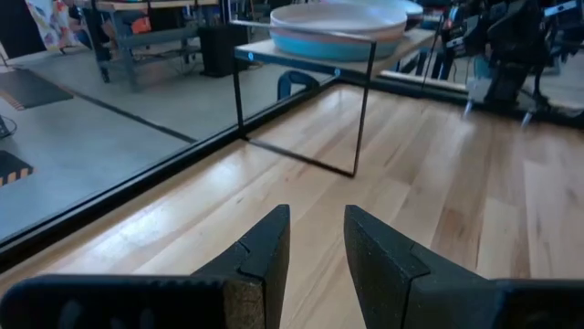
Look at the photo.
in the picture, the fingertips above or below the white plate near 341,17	below
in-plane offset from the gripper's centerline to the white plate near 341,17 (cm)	6.3 right and 11.7 up
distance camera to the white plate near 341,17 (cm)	46.0
